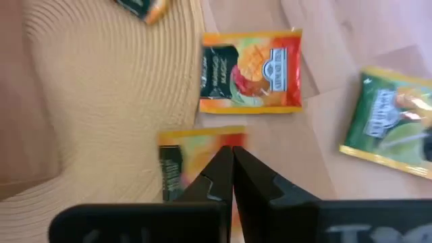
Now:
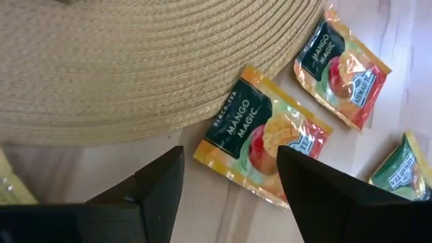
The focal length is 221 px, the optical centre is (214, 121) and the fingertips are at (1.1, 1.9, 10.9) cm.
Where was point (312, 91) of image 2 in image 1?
[231, 110]
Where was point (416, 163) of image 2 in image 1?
[396, 93]
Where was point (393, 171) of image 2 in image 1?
[366, 121]
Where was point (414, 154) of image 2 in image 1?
[389, 83]
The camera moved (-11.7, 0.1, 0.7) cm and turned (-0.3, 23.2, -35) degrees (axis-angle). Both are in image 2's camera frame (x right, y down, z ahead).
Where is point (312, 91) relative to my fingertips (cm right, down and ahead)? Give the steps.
Same point in image 1: (231, 110)
Lens distortion: small
With the camera's turn undone = (231, 110) rotated by (0.3, -23.2, 35) degrees = (149, 93)
Parallax in x = 149 - 312 = -163 px
Pixels from centre = 149 - 214 = -65 px
Depth = (focal length * move right - pixels from centre * move ahead) / parallax = (221 * (-11.7) - (-65) * 0.7) / (-163) = (-2585.7 - (-45.5)) / (-163) = -2540.2 / (-163) = 15.6 cm
Right of the camera = (x - centre x) * depth / focal length = (312 - 214) * 15.6 / 221 = 6.9 cm
Down from the camera = (y - centre y) * depth / focal length = (91 - 121) * 15.6 / 221 = -2.1 cm
Offset = (right, down, depth) - fingertips = (6.9, -2.1, 15.6) - (1.1, 1.9, 10.9) = (5.8, -4.0, 4.7) cm
Between the fingers? no
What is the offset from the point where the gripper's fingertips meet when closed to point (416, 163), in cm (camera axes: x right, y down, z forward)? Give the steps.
Same point in image 1: (396, 93)
Lens distortion: small
With the camera's turn undone = (396, 93) rotated by (0.3, -23.2, 35) degrees = (270, 162)
Parallax in x = 270 - 416 = -146 px
Pixels from centre = 270 - 214 = 56 px
Depth = (focal length * move right - pixels from centre * move ahead) / parallax = (221 * (-11.7) - 56 * 0.7) / (-146) = (-2585.7 - 39.2) / (-146) = -2624.9 / (-146) = 18.0 cm
Right of the camera ~ 16.7 cm
Down from the camera ~ 3.5 cm
Offset = (right, down, depth) - fingertips = (16.7, 3.5, 18.0) - (1.1, 1.9, 10.9) = (15.6, 1.6, 7.1) cm
Between the fingers? no
